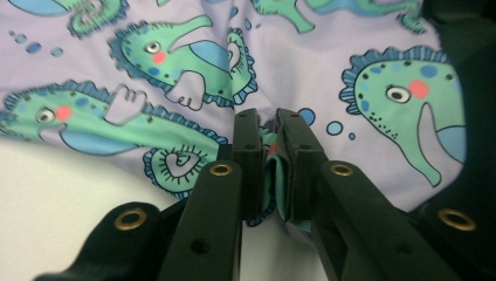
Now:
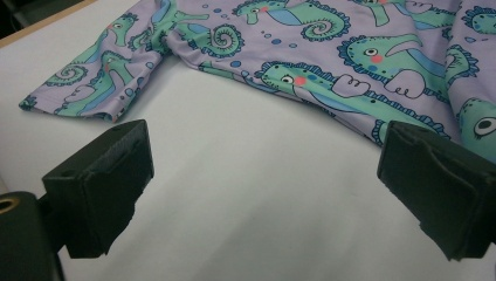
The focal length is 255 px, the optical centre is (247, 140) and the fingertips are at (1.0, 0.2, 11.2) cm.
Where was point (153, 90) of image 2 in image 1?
out of view
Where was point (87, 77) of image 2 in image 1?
out of view
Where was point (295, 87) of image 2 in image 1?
[45, 131]
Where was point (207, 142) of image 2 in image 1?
out of view
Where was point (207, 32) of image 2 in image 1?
out of view
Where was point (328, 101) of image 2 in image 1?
[89, 142]
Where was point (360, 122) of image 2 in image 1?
[131, 162]
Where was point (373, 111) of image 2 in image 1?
[150, 140]
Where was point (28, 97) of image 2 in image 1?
out of view
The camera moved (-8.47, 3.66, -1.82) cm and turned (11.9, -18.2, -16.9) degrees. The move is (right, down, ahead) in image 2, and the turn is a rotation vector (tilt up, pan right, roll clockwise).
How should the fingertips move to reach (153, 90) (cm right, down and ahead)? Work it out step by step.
Match in image 1: out of view, so can't triangulate
Estimated depth: about 20.3 cm
Right of the camera = (x - centre x) * depth / focal length = (153 - 247) * 20.3 / 255 = -7.5 cm
Down from the camera = (y - centre y) * depth / focal length = (90 - 140) * 20.3 / 255 = -4.0 cm
From the fingertips = (right, down, depth) - fingertips = (-7.5, -4.0, 20.3) - (1.0, 0.2, 11.2) = (-8.5, -4.2, 9.1) cm
Between the fingers? no
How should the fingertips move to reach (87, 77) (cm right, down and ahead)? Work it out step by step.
Match in image 1: out of view, so can't triangulate
Estimated depth: about 23.1 cm
Right of the camera: about -14.7 cm
Down from the camera: about -5.8 cm
From the fingertips = (right, down, depth) - fingertips = (-14.7, -5.8, 23.1) - (1.0, 0.2, 11.2) = (-15.7, -6.0, 11.9) cm
Between the fingers? no
